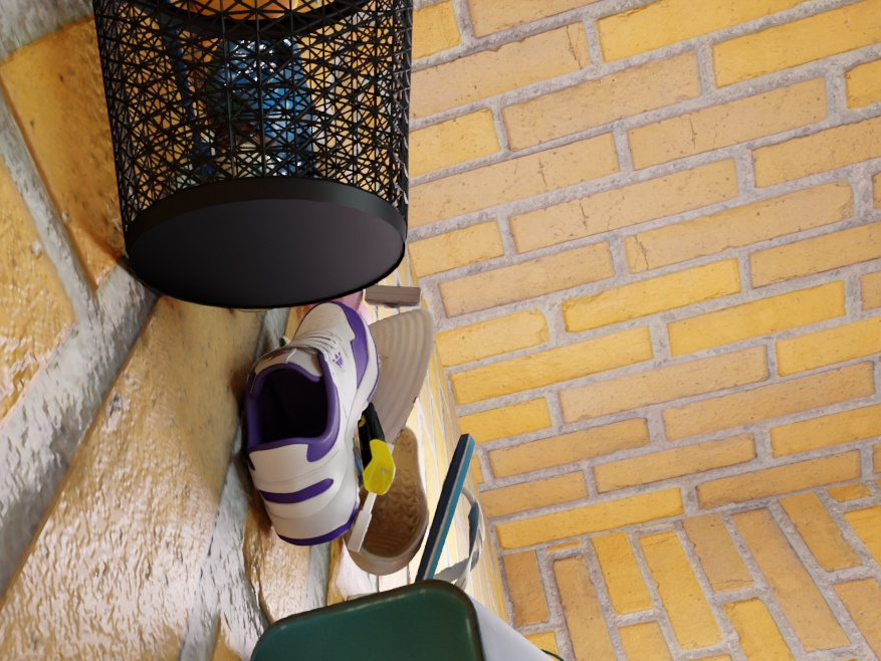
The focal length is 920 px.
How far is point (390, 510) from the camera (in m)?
0.97
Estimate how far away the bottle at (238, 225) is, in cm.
75.2
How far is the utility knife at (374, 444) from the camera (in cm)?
79.8
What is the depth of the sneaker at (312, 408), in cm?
73.2
